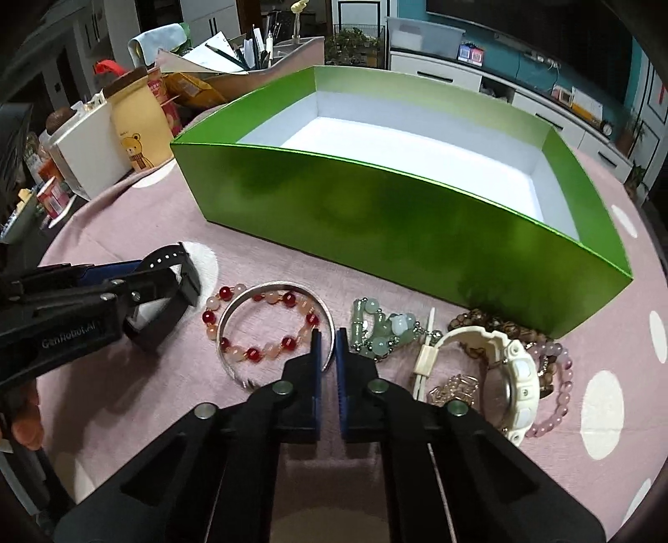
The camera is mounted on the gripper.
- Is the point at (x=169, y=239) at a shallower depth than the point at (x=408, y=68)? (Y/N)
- Y
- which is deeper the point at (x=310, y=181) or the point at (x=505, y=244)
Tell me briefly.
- The point at (x=310, y=181) is further away.
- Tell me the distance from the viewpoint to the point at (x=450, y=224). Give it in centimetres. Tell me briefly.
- Somewhere near 9.5 centimetres.
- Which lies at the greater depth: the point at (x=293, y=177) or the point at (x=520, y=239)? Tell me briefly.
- The point at (x=293, y=177) is farther.
